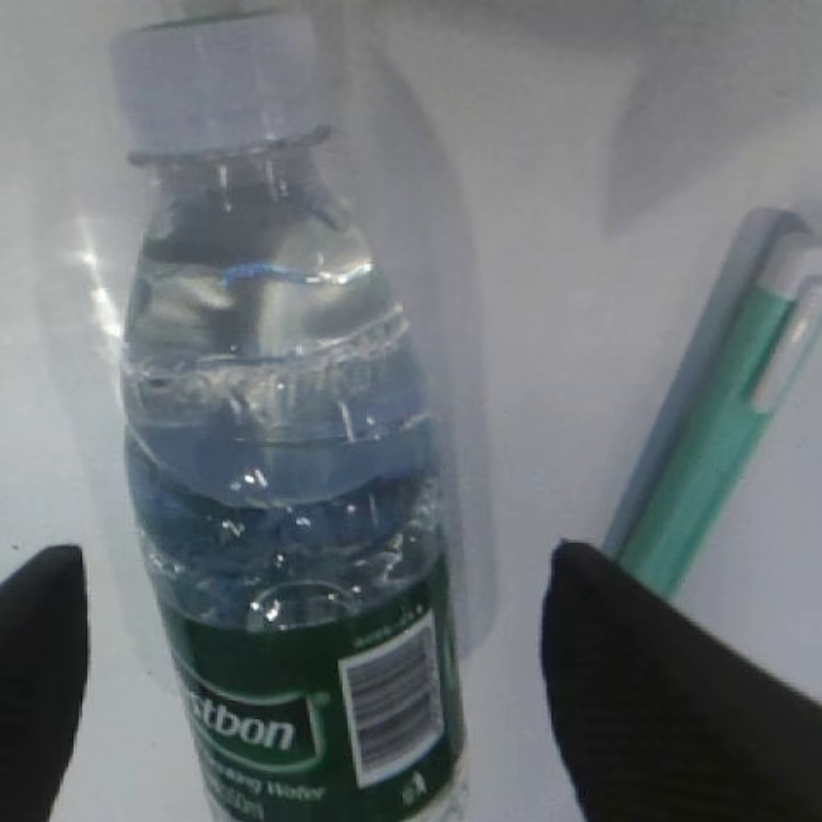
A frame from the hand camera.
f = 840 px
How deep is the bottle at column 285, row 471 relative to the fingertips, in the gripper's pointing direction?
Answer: roughly 3.2 cm
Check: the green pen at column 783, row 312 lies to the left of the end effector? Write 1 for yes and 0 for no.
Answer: 0
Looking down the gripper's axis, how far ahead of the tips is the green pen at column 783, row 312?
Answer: roughly 7.1 cm
